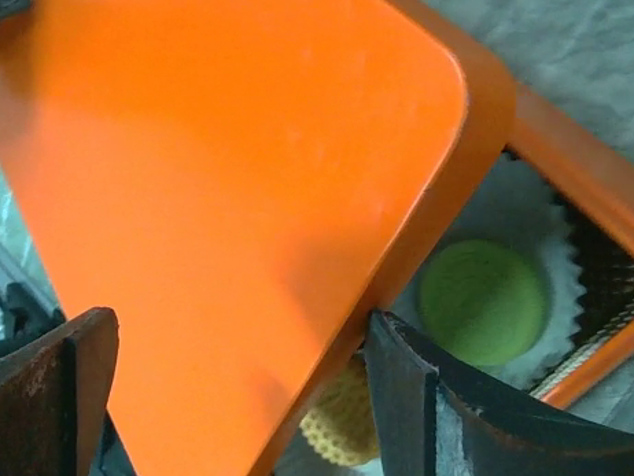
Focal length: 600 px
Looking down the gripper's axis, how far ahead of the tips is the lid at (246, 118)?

6.3 centimetres

